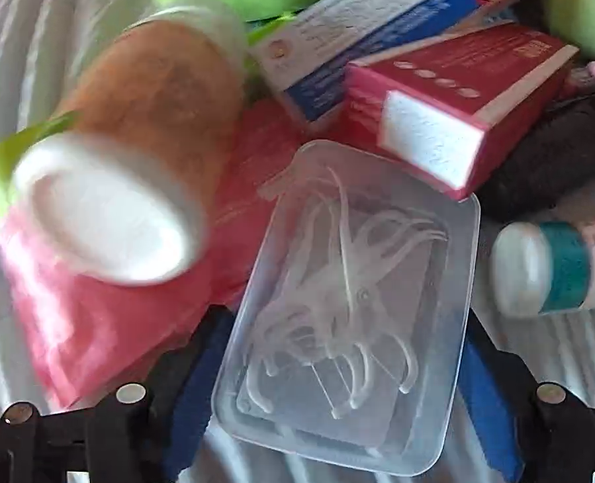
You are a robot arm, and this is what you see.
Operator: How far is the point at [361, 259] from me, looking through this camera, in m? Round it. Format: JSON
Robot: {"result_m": 0.11}
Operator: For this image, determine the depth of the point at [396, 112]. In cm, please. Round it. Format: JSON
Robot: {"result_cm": 11}
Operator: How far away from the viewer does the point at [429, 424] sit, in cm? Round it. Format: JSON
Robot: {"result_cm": 9}
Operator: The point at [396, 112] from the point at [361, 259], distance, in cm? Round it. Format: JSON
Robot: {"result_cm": 4}
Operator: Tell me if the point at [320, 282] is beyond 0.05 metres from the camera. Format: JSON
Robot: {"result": true}
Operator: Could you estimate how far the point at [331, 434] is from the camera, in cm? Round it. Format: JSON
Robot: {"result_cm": 9}
